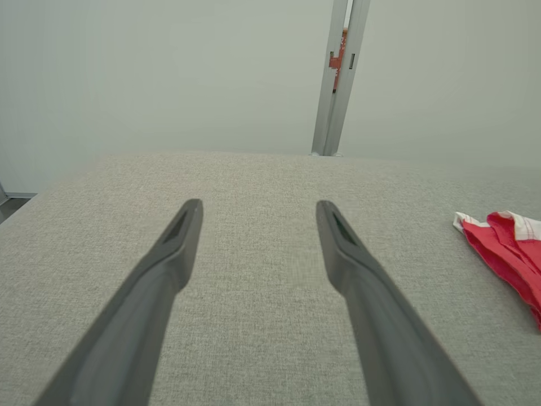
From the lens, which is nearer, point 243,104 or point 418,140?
point 243,104

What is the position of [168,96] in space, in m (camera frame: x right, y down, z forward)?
(-0.261, -0.272, 0.675)

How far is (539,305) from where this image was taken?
0.21 metres

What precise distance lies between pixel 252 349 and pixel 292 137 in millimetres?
640

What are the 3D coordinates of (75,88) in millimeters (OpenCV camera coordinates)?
(-495, -291, 645)

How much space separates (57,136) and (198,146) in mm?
397

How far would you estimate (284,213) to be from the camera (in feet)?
1.01

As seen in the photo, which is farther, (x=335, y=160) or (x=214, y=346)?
(x=335, y=160)

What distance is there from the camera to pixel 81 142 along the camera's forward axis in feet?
2.38

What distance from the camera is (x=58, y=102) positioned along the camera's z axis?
0.66 metres

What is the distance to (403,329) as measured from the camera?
2.55 inches

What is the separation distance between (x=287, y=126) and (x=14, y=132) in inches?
30.10

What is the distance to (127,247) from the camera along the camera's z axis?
0.25m

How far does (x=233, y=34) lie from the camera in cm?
60.9

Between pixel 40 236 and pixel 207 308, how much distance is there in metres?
0.20

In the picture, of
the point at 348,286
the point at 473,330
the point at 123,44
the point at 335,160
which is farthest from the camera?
the point at 123,44

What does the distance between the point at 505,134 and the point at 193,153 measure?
0.87 m

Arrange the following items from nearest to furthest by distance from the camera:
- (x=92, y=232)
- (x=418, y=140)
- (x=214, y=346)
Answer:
1. (x=214, y=346)
2. (x=92, y=232)
3. (x=418, y=140)

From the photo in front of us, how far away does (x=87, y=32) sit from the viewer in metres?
0.58

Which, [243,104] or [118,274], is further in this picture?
[243,104]

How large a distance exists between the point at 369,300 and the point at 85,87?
82.1 cm

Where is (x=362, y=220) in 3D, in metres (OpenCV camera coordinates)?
(0.100, 0.018, 0.307)

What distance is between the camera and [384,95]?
71.1 cm
